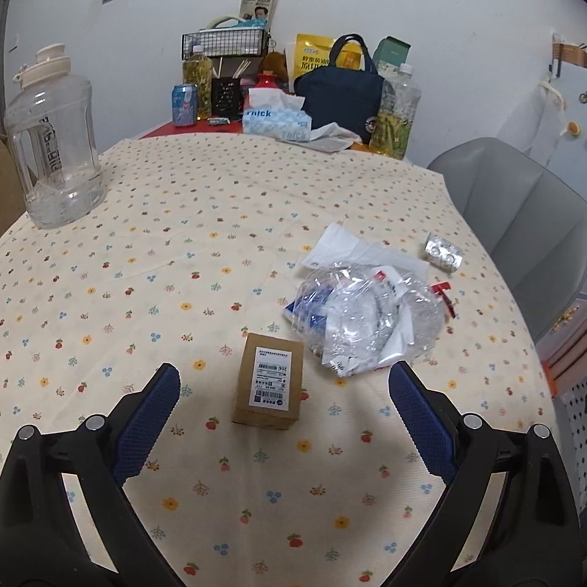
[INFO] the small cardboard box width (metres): 0.03
